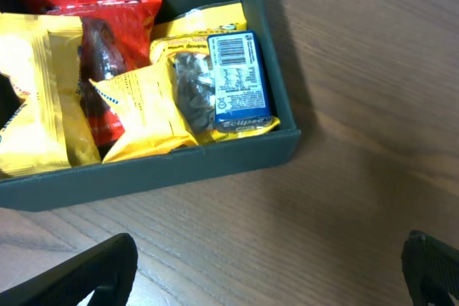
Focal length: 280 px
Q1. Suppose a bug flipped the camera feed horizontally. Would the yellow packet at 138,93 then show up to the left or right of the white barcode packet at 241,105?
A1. right

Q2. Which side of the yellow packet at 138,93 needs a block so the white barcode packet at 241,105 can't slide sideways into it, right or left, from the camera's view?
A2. right

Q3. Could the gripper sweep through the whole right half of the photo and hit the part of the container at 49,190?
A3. no

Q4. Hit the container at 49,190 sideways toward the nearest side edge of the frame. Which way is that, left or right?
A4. left

